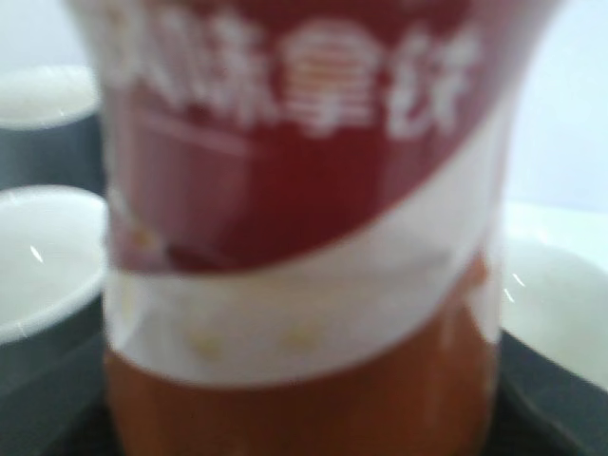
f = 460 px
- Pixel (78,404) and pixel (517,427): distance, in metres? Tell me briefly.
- 0.060 m or so.
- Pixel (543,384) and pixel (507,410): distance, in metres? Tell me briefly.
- roughly 0.011 m
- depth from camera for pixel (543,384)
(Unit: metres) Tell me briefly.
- 0.072 m from the camera.
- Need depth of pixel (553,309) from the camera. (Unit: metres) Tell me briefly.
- Estimated at 0.283 m.
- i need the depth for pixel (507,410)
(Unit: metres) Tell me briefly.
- Pixel (507,410) sits about 0.065 m away.
